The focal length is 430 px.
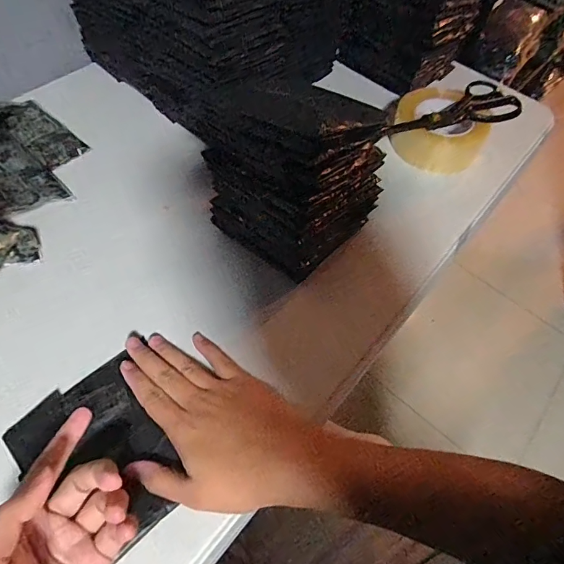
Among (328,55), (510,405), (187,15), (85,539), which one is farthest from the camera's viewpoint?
(510,405)

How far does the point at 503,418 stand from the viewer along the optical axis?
1323mm

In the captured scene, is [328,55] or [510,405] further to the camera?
[510,405]

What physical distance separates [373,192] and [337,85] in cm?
28.0

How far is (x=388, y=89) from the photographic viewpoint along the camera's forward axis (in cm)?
64.0

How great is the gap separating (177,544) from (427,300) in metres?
1.010

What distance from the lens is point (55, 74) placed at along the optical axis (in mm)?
609

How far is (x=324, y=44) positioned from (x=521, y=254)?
1177 millimetres

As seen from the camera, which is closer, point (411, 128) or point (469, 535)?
point (469, 535)

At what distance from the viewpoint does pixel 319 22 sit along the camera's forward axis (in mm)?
572

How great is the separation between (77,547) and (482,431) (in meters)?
1.357

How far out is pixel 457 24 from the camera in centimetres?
56.5

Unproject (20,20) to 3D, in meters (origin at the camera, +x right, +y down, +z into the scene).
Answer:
(-0.339, -0.341, 0.551)

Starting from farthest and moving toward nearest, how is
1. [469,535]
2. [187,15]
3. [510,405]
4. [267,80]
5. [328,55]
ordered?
[510,405] → [328,55] → [267,80] → [187,15] → [469,535]

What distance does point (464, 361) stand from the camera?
52.16 inches

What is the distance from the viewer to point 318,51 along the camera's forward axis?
59.0cm

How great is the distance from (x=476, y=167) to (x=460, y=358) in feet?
3.010

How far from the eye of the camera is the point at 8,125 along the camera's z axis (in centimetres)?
55.0

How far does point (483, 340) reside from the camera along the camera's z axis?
126.5 cm

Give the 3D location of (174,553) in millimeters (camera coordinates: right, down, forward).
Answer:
(-125, 315, 523)

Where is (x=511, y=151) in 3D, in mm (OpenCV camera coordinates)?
(332, -188, 590)

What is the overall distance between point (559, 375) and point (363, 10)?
1145mm

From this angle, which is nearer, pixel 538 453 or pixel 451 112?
pixel 451 112
